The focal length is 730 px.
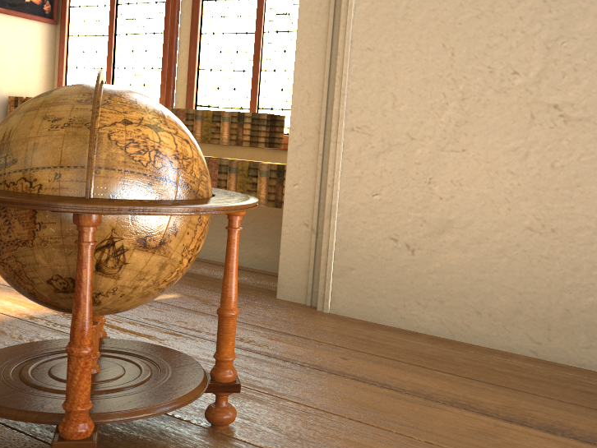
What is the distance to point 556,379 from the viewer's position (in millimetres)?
4144

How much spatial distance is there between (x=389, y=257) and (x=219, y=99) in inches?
110

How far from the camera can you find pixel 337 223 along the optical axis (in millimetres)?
5269

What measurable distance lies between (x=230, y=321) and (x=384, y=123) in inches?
96.0

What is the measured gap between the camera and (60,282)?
255 cm

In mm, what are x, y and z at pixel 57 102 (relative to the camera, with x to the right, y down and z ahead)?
(-860, -434, 2591)

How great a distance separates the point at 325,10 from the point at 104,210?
11.5 feet

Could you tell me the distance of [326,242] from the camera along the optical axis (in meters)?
5.33

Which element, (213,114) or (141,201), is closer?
(141,201)

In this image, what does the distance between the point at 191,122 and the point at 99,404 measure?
4.11m

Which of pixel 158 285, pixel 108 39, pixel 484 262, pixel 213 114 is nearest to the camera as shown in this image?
pixel 158 285

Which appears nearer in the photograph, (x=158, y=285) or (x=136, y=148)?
(x=136, y=148)

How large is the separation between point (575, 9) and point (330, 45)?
1.73 m

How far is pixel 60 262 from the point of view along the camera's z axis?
250cm

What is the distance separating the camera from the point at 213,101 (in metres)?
7.06

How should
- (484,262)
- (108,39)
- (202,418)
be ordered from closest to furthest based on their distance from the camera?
(202,418) → (484,262) → (108,39)

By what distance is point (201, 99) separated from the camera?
23.4 feet

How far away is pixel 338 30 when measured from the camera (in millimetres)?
5280

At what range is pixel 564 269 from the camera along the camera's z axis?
175 inches

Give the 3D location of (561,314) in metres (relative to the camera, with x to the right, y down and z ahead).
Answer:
(1.60, 0.55, 4.46)

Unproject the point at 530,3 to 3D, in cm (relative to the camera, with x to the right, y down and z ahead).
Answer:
(143, -136, 445)

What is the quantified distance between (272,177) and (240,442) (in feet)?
10.7

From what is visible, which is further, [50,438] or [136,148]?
[50,438]
